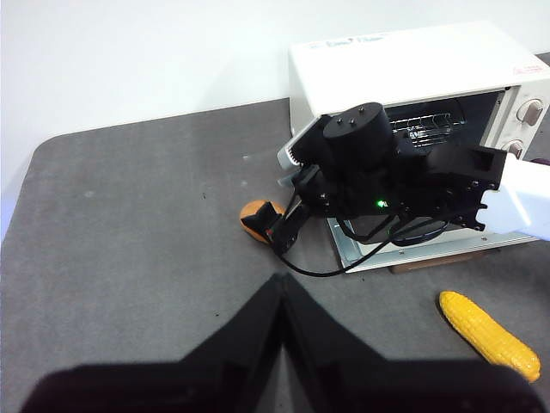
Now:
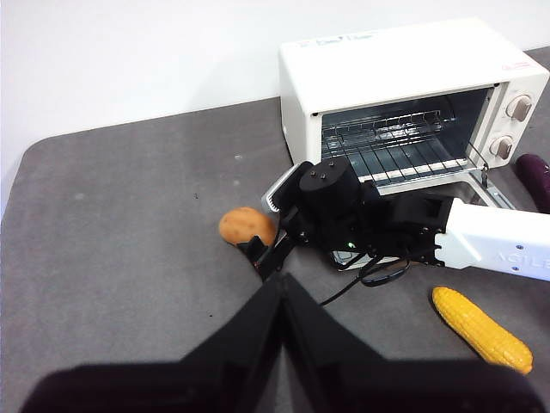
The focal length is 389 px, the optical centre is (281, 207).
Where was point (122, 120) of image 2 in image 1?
[131, 119]
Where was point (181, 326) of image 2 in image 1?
[187, 325]
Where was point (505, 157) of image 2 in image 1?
hidden
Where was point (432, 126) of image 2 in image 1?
[442, 129]
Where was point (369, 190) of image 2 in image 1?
moved
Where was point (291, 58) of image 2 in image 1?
[301, 60]
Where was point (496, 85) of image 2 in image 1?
[507, 89]
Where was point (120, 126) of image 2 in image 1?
[130, 125]
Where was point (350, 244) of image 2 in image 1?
moved
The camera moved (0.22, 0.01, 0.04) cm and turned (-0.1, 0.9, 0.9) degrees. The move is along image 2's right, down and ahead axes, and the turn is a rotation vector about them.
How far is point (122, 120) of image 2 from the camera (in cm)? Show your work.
Match in image 1: (131, 119)
Lens distortion: small
Without the rotation = (131, 119) rotated by (0.1, -0.9, -0.9) degrees = (122, 120)
Parallax in x = 122 - 122 = 0 px, too small to triangulate
Depth by eye ≈ 87.5 cm
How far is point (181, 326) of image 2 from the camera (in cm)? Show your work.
Match in image 1: (187, 325)
Lens distortion: small
Without the rotation = (187, 325) rotated by (0.1, -0.9, -0.9) degrees = (182, 326)
Parallax in x = 182 - 181 = 1 px, too small to triangulate
Depth by eye ≈ 53.9 cm
